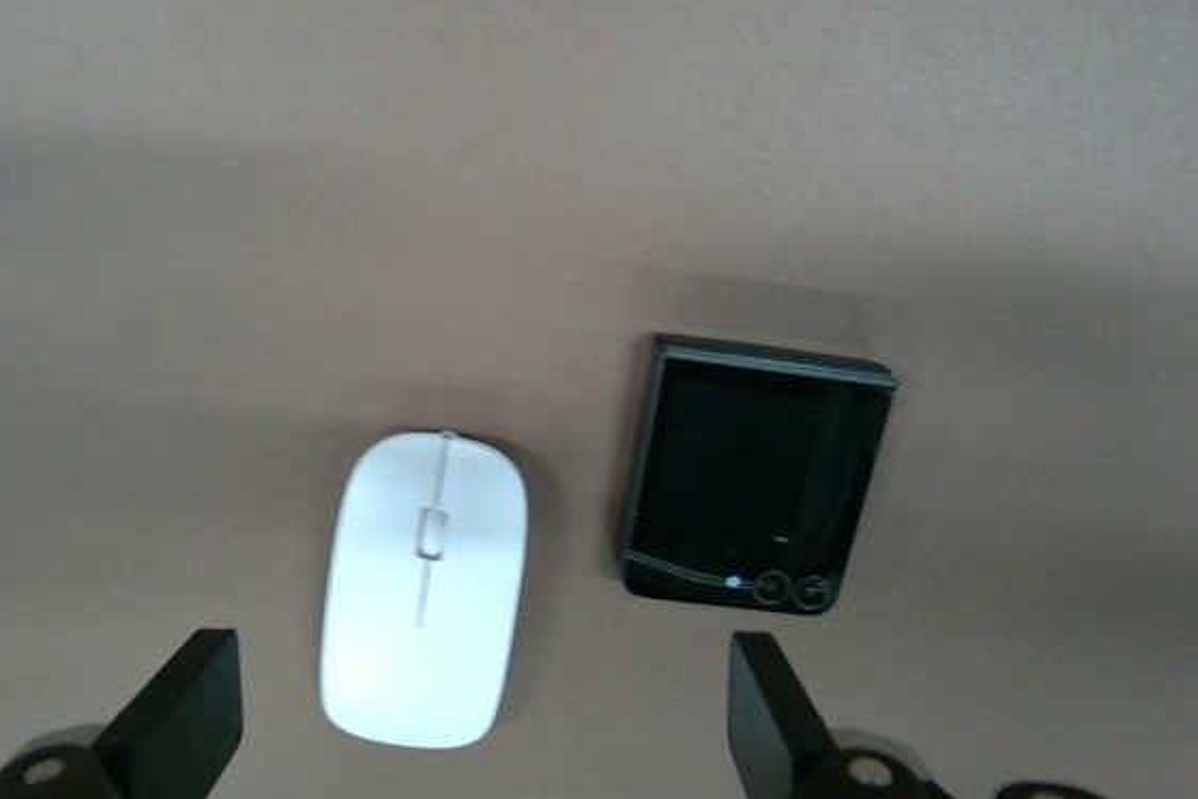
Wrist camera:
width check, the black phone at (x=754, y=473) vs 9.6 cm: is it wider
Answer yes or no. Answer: no
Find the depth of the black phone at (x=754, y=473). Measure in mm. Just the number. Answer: 250
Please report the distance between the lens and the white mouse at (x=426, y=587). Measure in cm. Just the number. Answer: 24.7
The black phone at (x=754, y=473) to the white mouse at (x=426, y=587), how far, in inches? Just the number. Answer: 4.1
